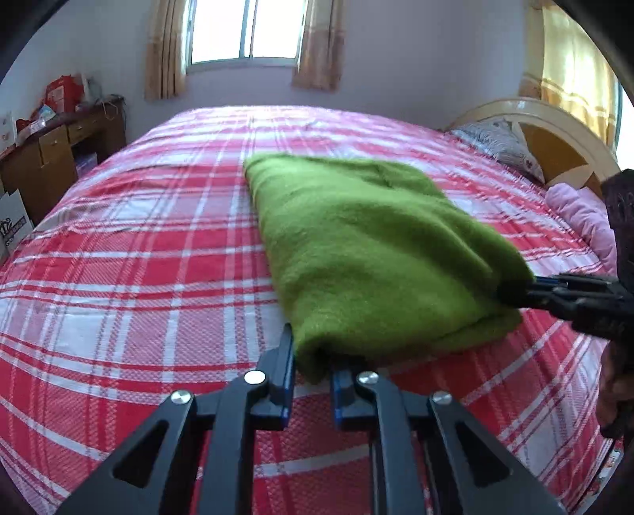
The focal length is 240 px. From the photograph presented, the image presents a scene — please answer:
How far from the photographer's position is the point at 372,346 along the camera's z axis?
9.9 cm

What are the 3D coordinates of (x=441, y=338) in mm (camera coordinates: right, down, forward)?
(83, 44, 131)

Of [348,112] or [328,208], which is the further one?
[348,112]

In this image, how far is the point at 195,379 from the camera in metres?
0.111

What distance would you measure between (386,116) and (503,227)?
76.34 inches

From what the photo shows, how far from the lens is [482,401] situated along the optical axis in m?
0.110

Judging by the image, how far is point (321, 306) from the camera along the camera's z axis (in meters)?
0.109

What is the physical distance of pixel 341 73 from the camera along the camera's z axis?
143.3cm

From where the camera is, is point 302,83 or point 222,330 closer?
point 222,330

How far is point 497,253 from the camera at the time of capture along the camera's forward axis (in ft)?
0.468

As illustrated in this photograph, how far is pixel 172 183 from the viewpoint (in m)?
0.272

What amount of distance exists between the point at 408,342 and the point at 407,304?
0.063ft

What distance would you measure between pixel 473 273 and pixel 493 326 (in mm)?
47

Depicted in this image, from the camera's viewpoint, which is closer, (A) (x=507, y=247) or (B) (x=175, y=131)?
(A) (x=507, y=247)

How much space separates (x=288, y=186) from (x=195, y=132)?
1.678 feet

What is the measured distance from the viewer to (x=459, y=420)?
5.2cm

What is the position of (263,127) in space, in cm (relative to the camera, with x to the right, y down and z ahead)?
(-12.1, -37.3, 55.3)

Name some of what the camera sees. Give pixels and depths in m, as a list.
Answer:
- bed (118,245): 0.178 m
